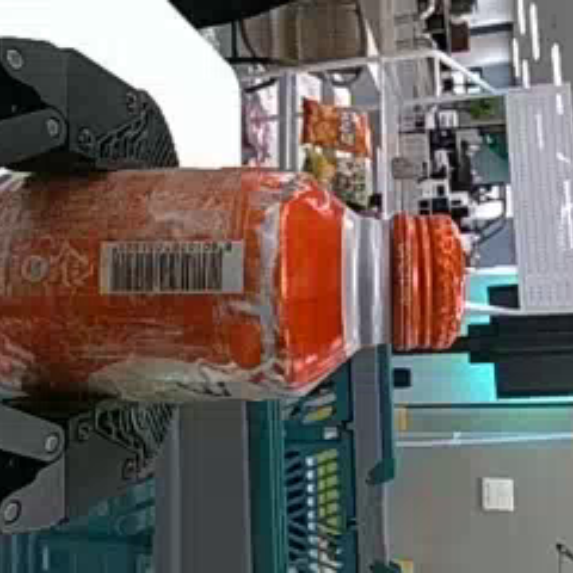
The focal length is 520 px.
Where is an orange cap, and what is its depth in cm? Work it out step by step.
Location: (428, 282)
Edges: (428, 218), (428, 347)
Span in pixels = 347 - 218 = 129 px
Actual span: about 3.7 cm
Depth = focal length * actual span / span in pixels = 520 * 3.7 / 129 = 14.9 cm
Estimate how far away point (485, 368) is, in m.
2.206
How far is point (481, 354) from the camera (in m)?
1.462
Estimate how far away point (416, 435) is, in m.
2.119
